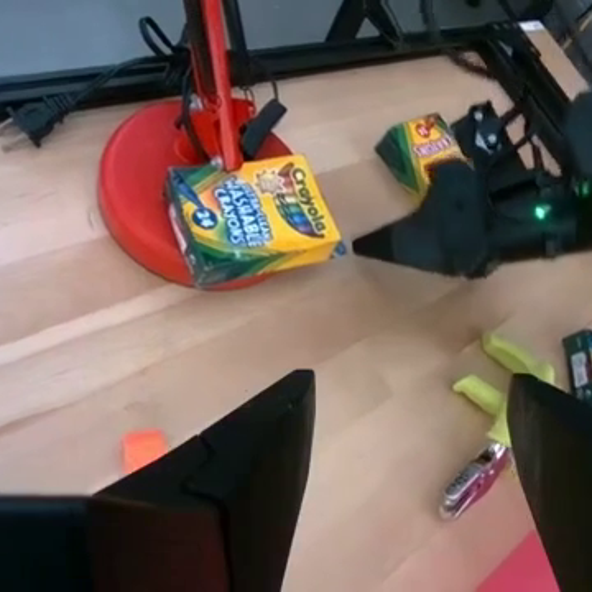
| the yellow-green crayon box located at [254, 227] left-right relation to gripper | left |
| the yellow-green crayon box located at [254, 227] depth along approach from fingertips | 0.242 metres |
